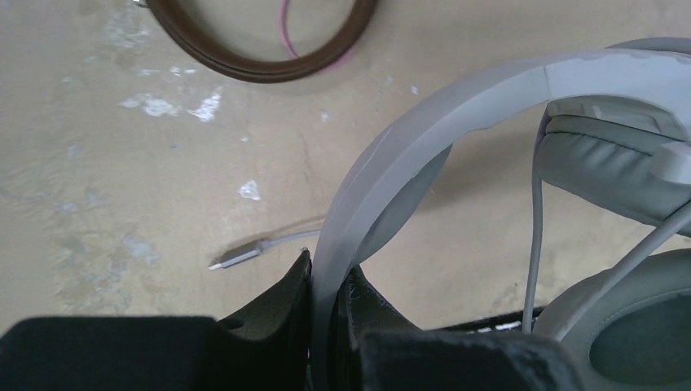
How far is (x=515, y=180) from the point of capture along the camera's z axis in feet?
0.985

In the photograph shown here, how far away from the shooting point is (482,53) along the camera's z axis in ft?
0.860

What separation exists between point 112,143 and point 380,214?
254 mm

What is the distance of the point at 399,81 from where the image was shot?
0.264 metres

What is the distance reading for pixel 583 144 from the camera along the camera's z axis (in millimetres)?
115

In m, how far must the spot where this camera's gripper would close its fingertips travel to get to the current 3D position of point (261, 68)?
0.141

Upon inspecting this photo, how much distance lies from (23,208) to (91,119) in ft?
0.318

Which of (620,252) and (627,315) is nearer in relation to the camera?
(627,315)

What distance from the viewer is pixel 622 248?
334 millimetres

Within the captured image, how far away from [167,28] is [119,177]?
0.128 metres

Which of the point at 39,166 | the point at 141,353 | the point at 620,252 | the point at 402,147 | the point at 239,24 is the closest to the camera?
the point at 141,353

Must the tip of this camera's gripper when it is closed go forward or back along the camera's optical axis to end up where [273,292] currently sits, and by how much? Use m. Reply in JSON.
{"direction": "back", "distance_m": 0.051}

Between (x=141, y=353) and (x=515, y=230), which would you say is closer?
(x=141, y=353)

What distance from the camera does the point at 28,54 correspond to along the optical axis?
23.8cm

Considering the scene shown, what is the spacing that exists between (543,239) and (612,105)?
0.251 metres

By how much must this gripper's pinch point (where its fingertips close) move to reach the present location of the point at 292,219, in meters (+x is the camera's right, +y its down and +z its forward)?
(-0.042, -0.008, 0.148)

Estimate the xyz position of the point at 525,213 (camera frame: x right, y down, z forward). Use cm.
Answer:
(15.7, 1.3, 31.2)

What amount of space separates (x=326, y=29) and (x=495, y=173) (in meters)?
0.178

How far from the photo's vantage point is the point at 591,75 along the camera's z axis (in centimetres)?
8.7

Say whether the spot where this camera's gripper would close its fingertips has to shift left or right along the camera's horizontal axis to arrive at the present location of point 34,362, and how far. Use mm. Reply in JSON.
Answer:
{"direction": "left", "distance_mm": 20}

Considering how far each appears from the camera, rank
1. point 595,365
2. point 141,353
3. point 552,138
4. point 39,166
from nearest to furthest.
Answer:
1. point 141,353
2. point 552,138
3. point 595,365
4. point 39,166

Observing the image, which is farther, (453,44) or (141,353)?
(453,44)

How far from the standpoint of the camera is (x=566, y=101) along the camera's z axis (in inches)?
4.69

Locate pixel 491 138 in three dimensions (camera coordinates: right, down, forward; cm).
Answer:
(11.5, -5.0, 28.5)

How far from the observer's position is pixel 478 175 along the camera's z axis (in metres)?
0.296

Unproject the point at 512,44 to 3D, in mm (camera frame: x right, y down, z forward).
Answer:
(121, -116, 261)
